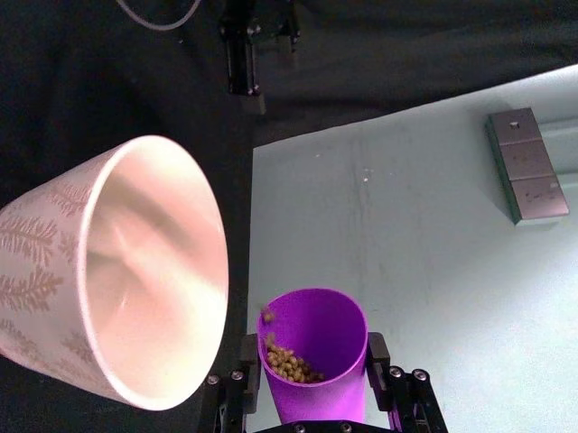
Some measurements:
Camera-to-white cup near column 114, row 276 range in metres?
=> 0.228 meters.
